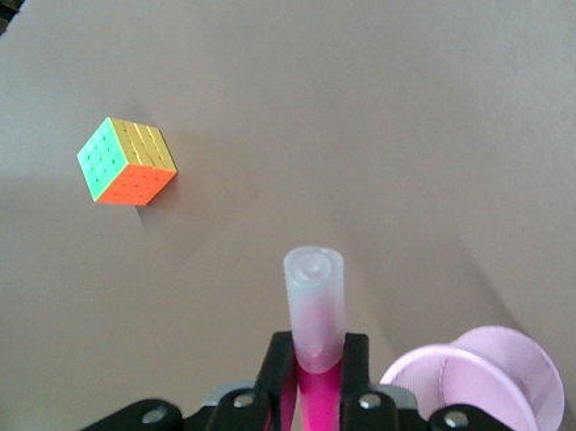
1. Check whether the colour cube measures more than 4 centimeters from side to side. Answer yes or no.
yes
2. Farther one, the pink marker or the colour cube?
the colour cube
